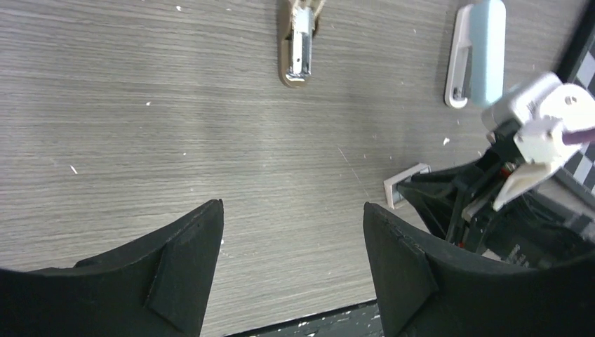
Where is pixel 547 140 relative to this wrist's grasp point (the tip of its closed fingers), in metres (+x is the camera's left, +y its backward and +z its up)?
(-0.128, 0.000, 0.033)

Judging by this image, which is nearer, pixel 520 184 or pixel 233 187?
pixel 520 184

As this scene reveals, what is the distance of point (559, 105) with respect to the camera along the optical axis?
0.164 meters

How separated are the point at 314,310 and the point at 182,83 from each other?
263 millimetres

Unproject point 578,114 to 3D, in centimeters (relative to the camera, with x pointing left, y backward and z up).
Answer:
(-15.5, -16.5, 3.1)

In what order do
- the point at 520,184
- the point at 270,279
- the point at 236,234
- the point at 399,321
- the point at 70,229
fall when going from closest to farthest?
the point at 399,321 < the point at 520,184 < the point at 70,229 < the point at 236,234 < the point at 270,279

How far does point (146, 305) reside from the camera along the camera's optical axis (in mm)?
74

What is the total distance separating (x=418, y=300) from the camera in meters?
0.083

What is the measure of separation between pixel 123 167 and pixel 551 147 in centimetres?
26.9

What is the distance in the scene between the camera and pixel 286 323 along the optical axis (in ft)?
1.040

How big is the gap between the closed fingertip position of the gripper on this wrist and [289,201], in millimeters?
140

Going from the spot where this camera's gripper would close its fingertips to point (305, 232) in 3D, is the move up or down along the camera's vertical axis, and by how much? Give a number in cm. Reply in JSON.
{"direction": "down", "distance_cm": 4.4}

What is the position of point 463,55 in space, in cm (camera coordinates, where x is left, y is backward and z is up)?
(-17.9, -32.3, 12.3)

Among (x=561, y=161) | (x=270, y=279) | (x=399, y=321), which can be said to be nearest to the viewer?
(x=399, y=321)

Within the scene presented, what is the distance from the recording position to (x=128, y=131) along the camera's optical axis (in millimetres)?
222

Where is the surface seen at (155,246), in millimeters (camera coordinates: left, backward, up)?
(41, -87, -22)

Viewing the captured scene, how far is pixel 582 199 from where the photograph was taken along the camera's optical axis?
1.674 feet

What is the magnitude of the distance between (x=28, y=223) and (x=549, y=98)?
0.338 metres

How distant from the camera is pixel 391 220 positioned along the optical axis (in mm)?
112

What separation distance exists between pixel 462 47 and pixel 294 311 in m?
0.333

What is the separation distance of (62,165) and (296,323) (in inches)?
10.22

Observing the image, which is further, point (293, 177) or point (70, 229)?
point (293, 177)

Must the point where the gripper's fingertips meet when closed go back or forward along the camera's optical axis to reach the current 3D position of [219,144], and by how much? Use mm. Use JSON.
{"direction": "forward", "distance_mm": 102}

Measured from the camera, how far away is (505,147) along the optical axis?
7.00 inches

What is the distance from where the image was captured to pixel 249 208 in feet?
0.898

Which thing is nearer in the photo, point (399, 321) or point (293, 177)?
point (399, 321)

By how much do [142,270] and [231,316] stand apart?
0.248m
